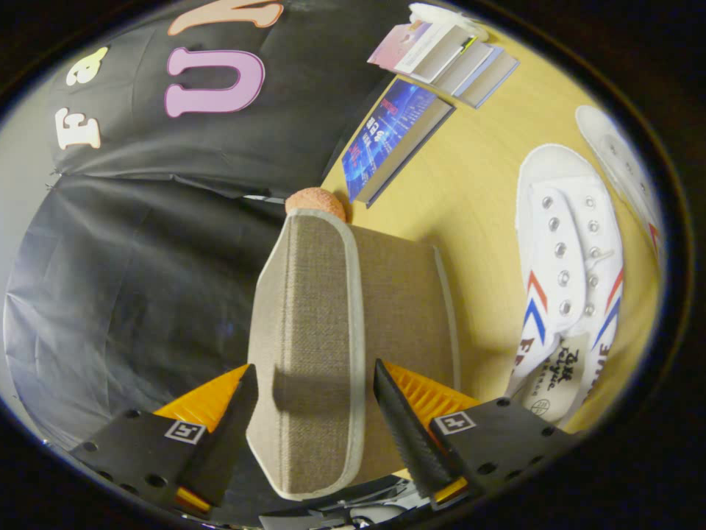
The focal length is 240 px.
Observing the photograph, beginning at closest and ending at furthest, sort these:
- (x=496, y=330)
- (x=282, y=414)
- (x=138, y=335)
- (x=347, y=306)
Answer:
(x=282, y=414)
(x=347, y=306)
(x=496, y=330)
(x=138, y=335)

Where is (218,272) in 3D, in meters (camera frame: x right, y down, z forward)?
(-0.411, 0.024, 0.657)

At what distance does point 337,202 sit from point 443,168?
266 mm

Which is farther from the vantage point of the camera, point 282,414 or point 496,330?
point 496,330

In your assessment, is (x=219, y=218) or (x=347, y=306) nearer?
(x=347, y=306)

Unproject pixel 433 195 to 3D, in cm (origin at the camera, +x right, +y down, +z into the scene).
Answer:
(10.7, -10.3, 29.1)

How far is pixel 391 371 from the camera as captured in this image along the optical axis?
12.9 cm

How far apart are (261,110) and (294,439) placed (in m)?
0.814

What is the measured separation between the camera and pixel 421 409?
8.8 centimetres

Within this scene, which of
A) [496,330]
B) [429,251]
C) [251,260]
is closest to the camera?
[496,330]

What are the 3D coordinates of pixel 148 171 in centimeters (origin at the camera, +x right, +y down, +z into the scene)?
(-77.3, -44.3, 62.2)

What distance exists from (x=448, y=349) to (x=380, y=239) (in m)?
0.136

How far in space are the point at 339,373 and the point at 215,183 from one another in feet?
2.949

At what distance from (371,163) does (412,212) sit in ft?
0.421

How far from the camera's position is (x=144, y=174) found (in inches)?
24.66

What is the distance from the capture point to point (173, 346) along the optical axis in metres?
0.508

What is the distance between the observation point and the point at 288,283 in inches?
5.85

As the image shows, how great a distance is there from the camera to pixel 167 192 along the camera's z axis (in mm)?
668

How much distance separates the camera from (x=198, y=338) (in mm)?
554

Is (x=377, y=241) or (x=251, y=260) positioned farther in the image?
(x=251, y=260)

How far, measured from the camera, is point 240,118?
54.7 centimetres

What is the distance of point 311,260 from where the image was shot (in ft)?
0.529

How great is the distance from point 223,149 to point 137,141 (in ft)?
1.215
